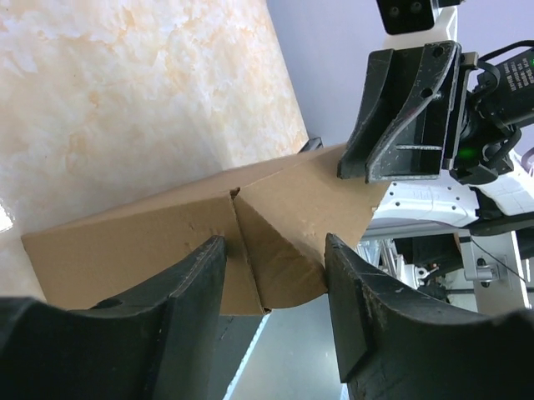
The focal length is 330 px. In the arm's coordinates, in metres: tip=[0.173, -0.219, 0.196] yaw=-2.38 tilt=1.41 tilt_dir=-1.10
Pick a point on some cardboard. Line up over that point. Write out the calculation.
Cardboard: pixel (275, 208)
Spot straight below the gripper: (273, 242)
Gap right in the image ≈ -0.004 m
Gap up in the image ≈ 0.015 m
Image right, in the arm's axes = (cos(yaw), sin(yaw)) = (cos(-2.38), sin(-2.38)) = (-0.724, -0.690)
Image up, in the arm's axes = (-sin(yaw), cos(yaw)) = (0.690, -0.724)
Move = gap right × image right + gap up × image up = -0.004 × (-0.724, -0.690) + 0.015 × (0.690, -0.724) = (0.013, -0.008) m
Target = tip + move = (0.173, -0.219) + (0.013, -0.008) = (0.186, -0.227) m
Length of the move = √(0.013² + (-0.008)²) = 0.015 m
Lined up before the move (within 0.02 m)? 0.015 < 0.02, so yes
